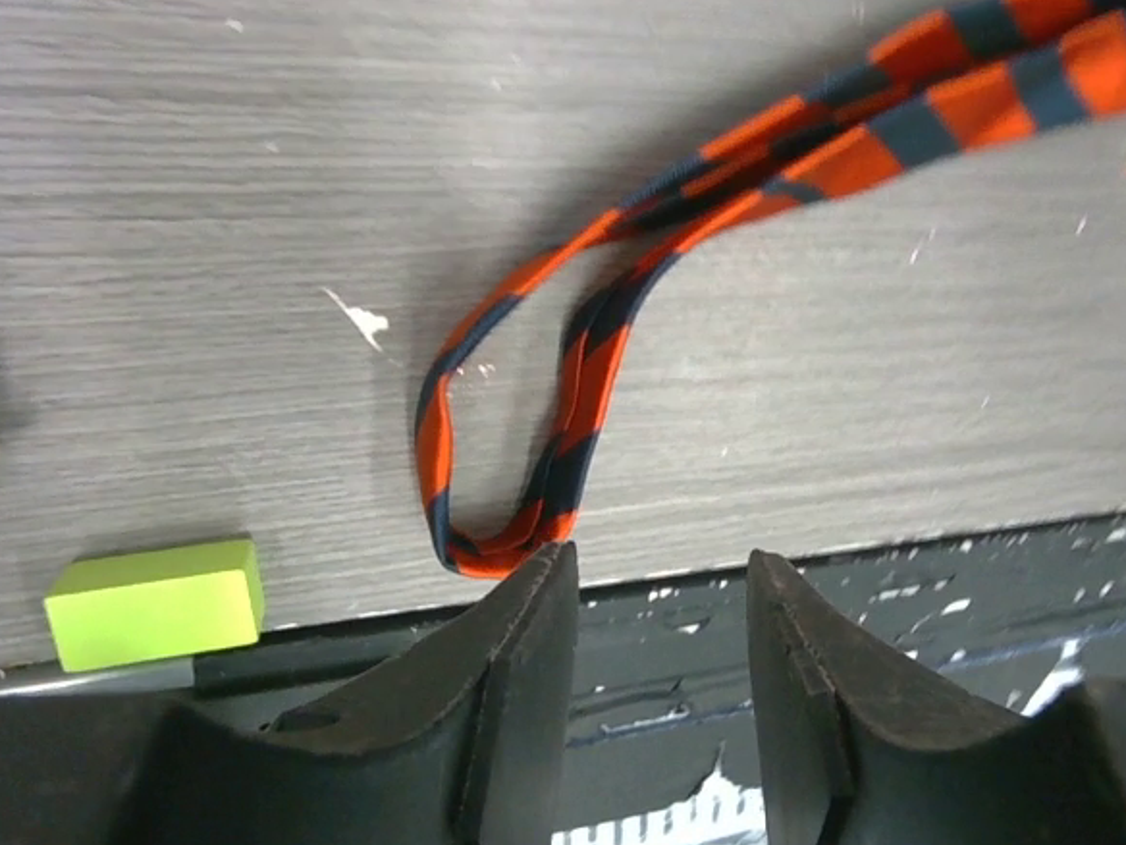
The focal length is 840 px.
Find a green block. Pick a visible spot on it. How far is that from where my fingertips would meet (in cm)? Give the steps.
Where the fingertips would meet: at (658, 562), depth: about 14.9 cm
Green block: at (159, 602), depth: about 23.4 cm
Ahead = object depth - fingertip depth = 23.4 - 14.9 = 8.5 cm
Right of the fingertips: about -14.3 cm
Down from the fingertips: about 2.2 cm
Total distance = sqrt(ahead^2 + right^2 + down^2) = sqrt(8.5^2 + (-14.3)^2 + 2.2^2) = 16.8 cm
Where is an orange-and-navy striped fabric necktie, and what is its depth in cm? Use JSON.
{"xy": [1011, 66], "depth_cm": 27.0}
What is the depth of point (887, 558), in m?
0.350
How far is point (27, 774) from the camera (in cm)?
3.2
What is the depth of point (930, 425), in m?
0.334
